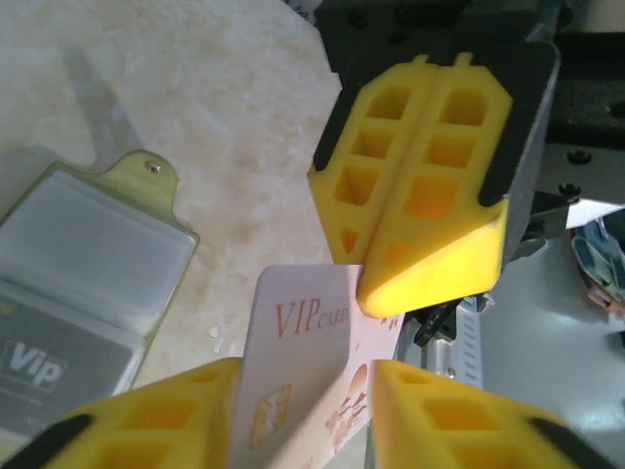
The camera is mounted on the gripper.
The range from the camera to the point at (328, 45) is 133 millimetres.
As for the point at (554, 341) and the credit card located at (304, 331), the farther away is the point at (554, 341).
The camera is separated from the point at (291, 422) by 78 millimetres.
